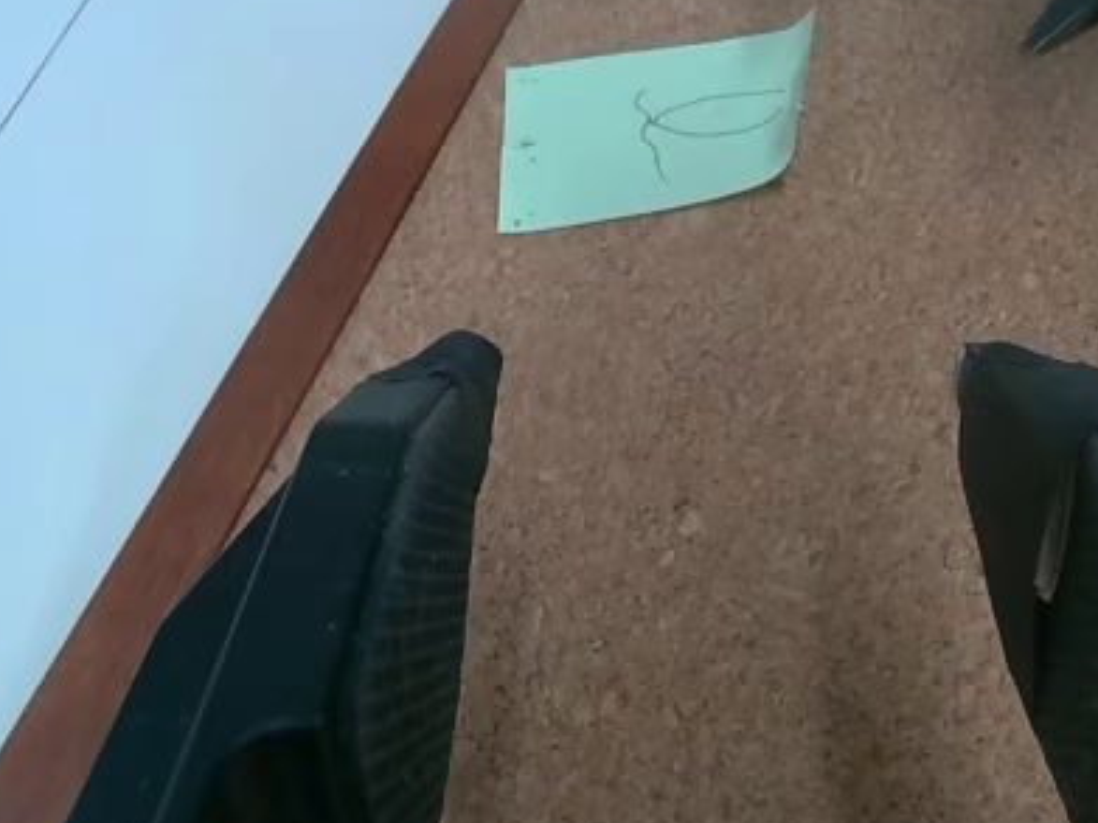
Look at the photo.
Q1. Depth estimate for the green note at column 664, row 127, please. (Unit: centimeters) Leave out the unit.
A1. 23.6

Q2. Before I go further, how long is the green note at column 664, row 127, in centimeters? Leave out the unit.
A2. 6.5

